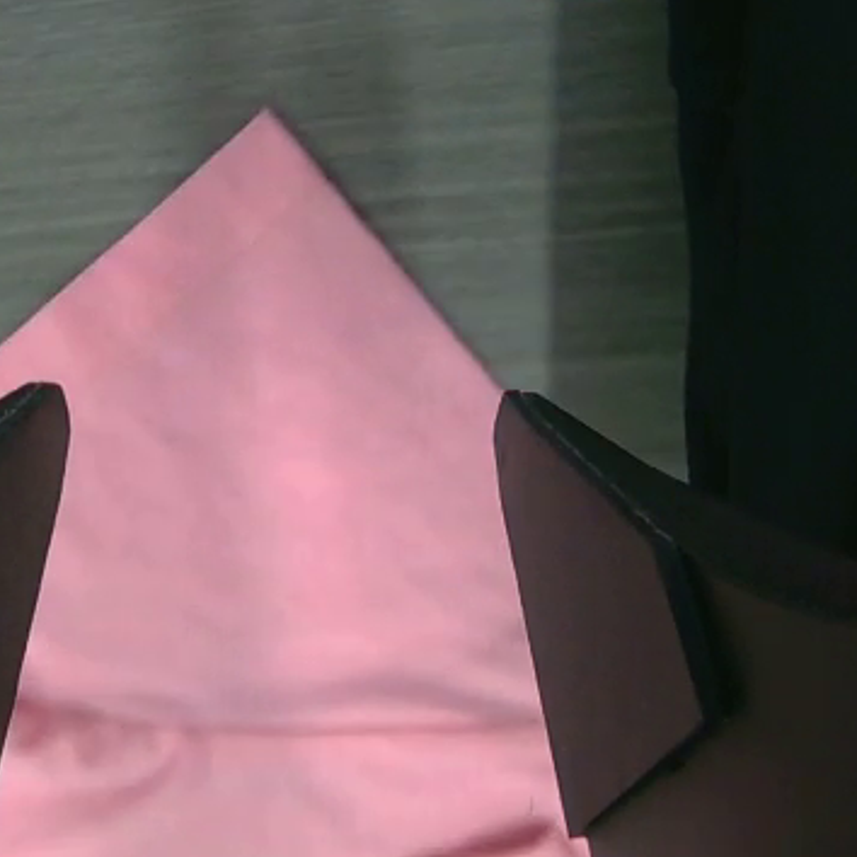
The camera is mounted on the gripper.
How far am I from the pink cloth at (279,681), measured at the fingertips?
around 146 millimeters
